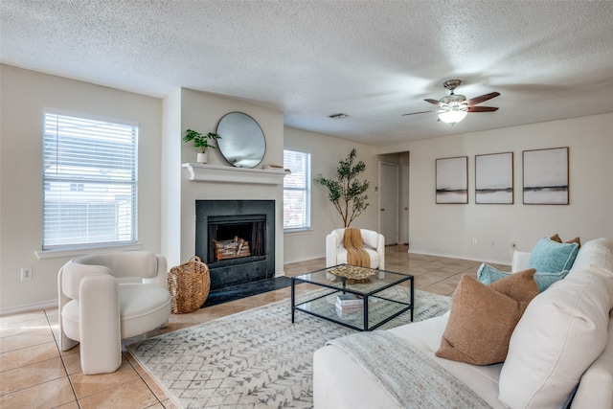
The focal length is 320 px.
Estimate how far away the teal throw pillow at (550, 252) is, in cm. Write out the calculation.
Edge pixels: (530, 255), (577, 255)
True size ~ 32.1 cm
Size in pixels = 577 - 530 = 47 px
Depth = focal length * true size / size in pixels = 320 * 32.1 / 47 = 218.6 cm
